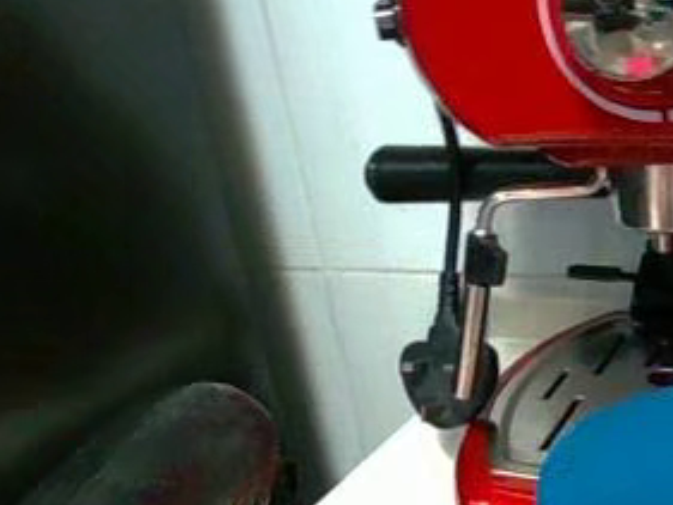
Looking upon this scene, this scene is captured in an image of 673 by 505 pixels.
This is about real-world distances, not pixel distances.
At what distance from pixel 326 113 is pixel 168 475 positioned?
0.577 metres

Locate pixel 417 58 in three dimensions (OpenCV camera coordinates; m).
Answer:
(0.027, -0.063, 0.321)

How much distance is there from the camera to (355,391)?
710 millimetres

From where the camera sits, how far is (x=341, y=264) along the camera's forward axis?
26.56 inches

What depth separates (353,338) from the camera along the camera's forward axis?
692 millimetres

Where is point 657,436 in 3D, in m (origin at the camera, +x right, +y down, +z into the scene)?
(0.025, 0.014, 0.071)

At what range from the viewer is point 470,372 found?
15.94 inches

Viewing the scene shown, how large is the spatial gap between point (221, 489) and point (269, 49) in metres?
0.587

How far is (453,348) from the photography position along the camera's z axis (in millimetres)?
427

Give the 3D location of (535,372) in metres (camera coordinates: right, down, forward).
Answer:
(0.097, 0.059, 0.464)

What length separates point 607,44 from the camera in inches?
10.46

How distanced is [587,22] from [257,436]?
0.203 m

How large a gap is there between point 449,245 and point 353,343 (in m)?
0.263

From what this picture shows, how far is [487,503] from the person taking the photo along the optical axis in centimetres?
39.0

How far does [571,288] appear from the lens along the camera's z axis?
1.847 feet

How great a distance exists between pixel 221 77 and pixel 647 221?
1.116 ft

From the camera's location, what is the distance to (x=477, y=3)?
301mm

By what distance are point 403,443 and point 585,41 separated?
28.4cm
